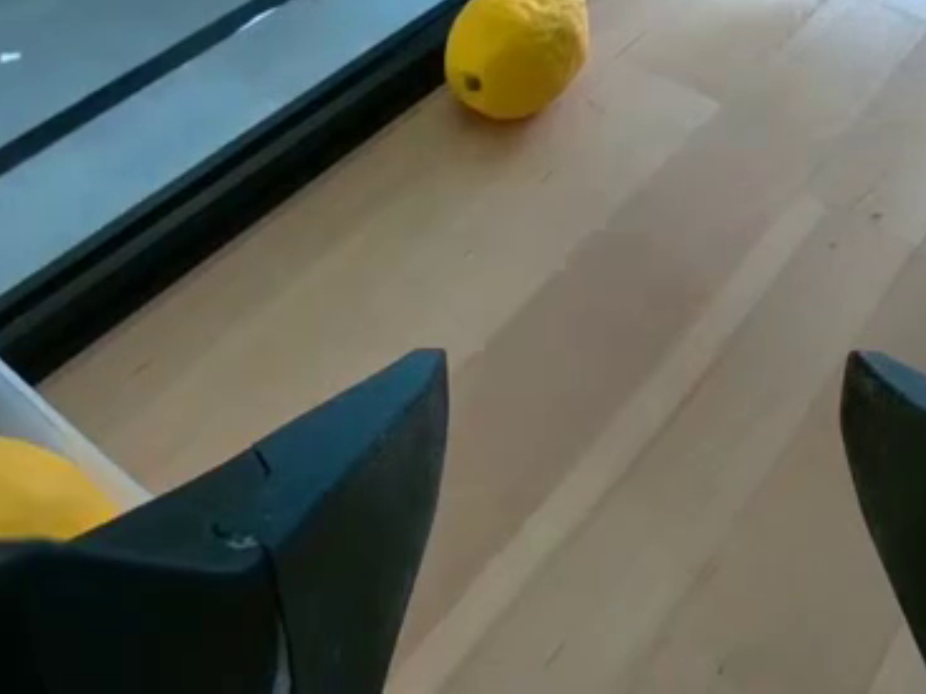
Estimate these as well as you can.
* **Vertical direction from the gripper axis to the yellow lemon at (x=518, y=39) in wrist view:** Up.
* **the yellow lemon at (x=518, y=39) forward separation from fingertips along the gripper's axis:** 21 cm.
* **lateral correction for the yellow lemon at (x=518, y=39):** Left.
